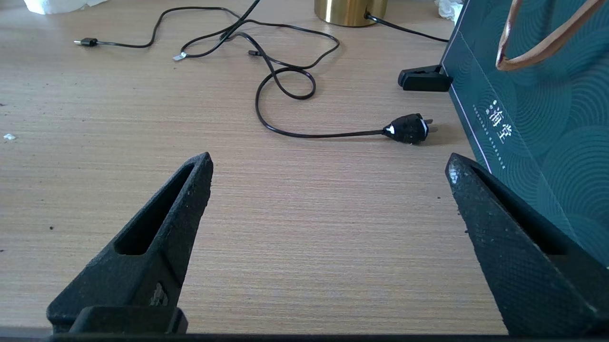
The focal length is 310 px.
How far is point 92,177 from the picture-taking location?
0.307 m

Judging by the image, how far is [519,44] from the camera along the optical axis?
0.273 meters

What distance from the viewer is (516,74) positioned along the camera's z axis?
279 mm

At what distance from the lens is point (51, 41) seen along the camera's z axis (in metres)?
0.464

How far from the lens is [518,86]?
27.7cm

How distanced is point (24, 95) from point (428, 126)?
0.506m

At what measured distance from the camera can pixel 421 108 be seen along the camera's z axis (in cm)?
39.3

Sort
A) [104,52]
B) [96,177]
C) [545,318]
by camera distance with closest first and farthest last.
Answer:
[545,318] < [96,177] < [104,52]

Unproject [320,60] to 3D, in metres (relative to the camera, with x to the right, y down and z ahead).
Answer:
(0.022, -0.165, 0.452)

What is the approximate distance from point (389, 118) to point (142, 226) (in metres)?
0.342

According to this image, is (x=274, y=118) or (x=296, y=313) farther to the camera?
(x=274, y=118)

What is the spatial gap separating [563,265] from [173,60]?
0.486m

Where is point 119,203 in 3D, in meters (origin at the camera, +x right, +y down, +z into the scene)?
(-0.176, 0.030, 0.289)

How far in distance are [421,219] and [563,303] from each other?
233mm

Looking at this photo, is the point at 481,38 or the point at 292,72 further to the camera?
the point at 292,72

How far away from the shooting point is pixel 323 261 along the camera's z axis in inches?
10.28

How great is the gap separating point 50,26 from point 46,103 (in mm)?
209

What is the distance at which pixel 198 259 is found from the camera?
257mm

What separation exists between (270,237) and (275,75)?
0.235 metres

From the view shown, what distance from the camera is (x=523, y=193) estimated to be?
266 mm

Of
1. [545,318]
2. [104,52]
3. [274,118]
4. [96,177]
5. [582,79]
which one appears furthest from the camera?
[104,52]

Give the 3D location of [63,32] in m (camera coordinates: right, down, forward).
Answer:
(-0.382, -0.221, 0.481)

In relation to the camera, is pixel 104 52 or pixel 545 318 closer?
pixel 545 318
